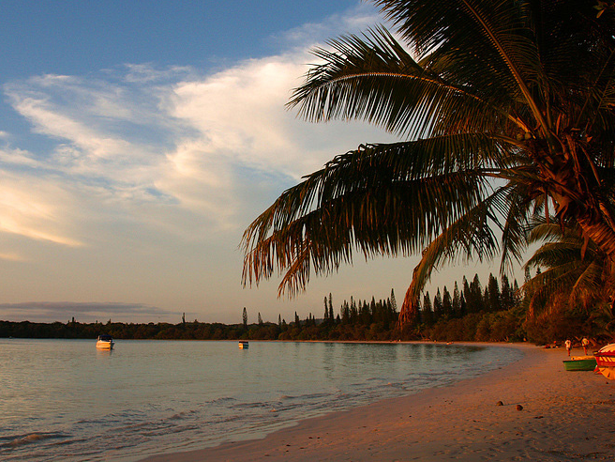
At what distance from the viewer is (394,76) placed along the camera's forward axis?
7692 mm

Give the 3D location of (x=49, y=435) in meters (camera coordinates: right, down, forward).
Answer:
(-6.13, 4.84, 12.60)

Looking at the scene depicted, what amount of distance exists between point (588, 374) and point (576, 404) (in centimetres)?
1113

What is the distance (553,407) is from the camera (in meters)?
13.2

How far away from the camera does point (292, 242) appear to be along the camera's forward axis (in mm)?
7595

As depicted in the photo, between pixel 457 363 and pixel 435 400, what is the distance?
28416 millimetres

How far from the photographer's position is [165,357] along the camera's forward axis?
62620mm

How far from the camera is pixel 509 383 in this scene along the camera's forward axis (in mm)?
21660

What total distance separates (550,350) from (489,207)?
5374 cm

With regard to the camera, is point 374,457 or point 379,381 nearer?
point 374,457

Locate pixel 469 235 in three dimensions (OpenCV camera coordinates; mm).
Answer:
(2311, 64, 8069)

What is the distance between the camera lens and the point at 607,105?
6.83m

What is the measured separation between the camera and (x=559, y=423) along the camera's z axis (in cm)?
1063

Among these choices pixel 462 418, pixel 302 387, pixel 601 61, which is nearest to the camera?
pixel 601 61

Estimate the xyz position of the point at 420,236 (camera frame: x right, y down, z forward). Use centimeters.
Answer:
(156, 7, 776)

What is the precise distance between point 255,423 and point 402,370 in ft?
80.1

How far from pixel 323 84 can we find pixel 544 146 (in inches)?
117

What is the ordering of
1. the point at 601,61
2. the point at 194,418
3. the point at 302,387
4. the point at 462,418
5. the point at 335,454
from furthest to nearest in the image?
the point at 302,387 → the point at 194,418 → the point at 462,418 → the point at 335,454 → the point at 601,61

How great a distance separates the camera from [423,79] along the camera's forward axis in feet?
24.9

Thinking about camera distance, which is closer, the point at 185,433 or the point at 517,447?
the point at 517,447

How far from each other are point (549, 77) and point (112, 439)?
11074 mm

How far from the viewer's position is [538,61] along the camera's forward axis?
6816 mm

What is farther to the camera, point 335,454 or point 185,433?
point 185,433
